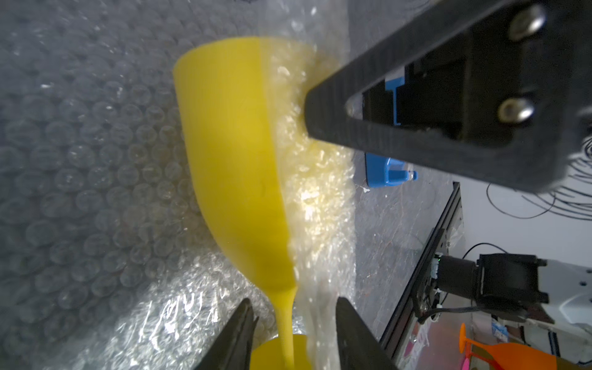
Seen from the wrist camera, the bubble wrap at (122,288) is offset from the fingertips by 3.4 in to the left.
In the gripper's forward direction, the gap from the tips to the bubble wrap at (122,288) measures 0.3 in.
